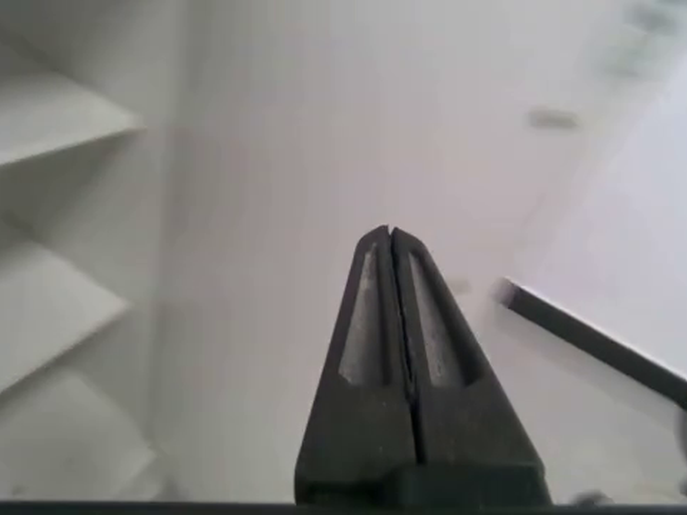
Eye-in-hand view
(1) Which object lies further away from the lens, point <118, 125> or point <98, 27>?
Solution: Point <118, 125>.
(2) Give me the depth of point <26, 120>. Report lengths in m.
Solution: Approximately 0.300 m.
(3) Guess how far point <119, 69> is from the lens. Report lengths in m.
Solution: Approximately 0.360 m.
